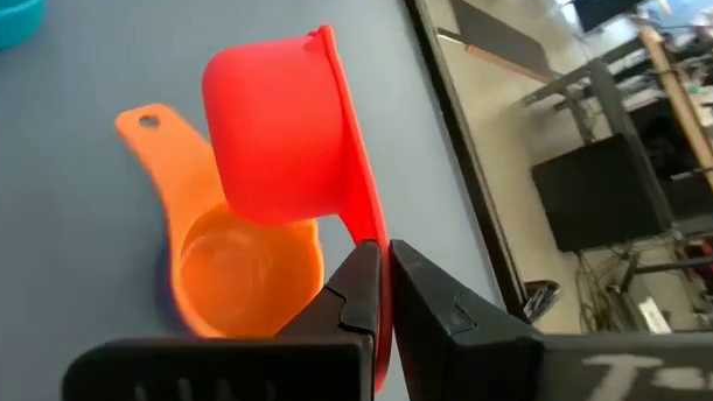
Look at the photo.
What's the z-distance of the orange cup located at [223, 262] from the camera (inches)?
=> Around 8.7 in.
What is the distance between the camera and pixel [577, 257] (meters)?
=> Around 2.552 m.
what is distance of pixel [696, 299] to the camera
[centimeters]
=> Around 337.4 cm.
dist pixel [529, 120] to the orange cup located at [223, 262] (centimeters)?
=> Around 312.5 cm.
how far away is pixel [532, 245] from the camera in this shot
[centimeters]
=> Around 227.7 cm.
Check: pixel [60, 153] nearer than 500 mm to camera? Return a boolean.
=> True
